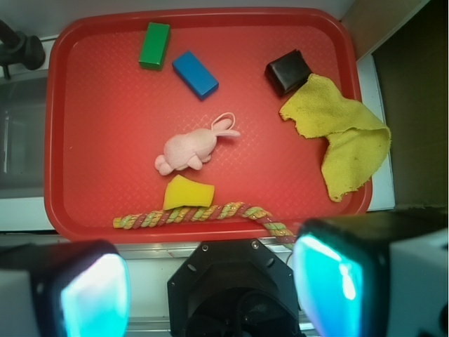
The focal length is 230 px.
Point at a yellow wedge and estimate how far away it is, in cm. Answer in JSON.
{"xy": [187, 193], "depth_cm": 26.4}
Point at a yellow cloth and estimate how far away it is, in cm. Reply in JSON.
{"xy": [344, 134], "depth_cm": 27.9}
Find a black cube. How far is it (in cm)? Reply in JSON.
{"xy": [287, 71], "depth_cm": 28.0}
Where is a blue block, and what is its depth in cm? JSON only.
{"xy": [196, 74], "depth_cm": 28.7}
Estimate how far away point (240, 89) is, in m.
0.30
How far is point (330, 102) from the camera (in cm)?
28.2
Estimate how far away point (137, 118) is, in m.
0.29
